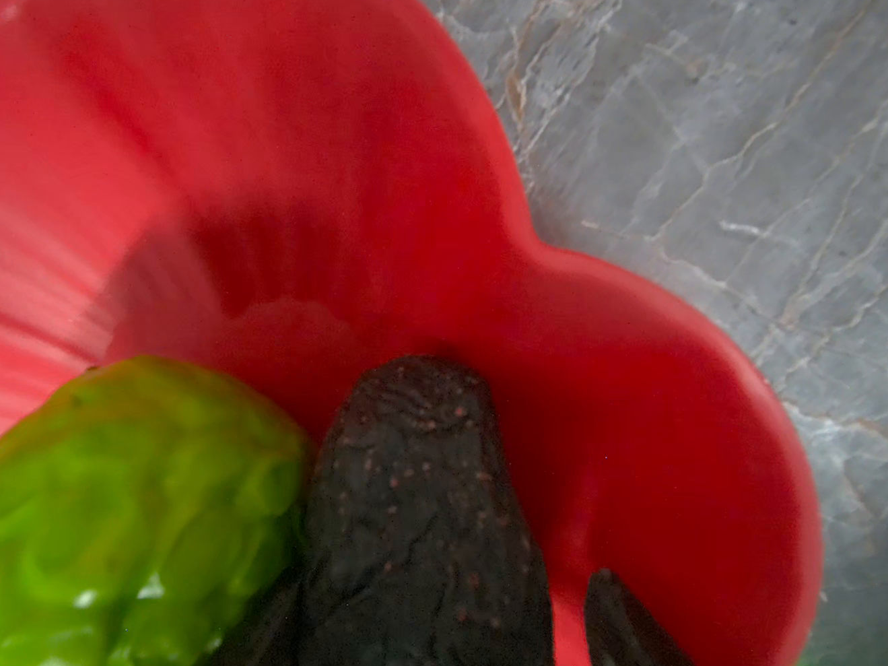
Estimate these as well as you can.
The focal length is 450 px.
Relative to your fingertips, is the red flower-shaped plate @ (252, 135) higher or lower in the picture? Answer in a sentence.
The red flower-shaped plate @ (252, 135) is higher in the picture.

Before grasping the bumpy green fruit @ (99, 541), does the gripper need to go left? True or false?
true

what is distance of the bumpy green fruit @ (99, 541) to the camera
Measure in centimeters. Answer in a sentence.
The bumpy green fruit @ (99, 541) lies at roughly 7.3 centimetres from the camera.

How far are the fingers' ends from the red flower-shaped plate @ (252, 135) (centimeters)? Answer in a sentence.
The red flower-shaped plate @ (252, 135) sits 9.3 centimetres from the gripper's fingertips.

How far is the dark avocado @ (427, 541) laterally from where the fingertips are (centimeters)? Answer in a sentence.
Laterally, the dark avocado @ (427, 541) lies away from the gripper tips by 0.3 centimetres left.

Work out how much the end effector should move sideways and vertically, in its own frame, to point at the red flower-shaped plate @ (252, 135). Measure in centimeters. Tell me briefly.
Move 3.7 centimetres left and 8.0 centimetres up.

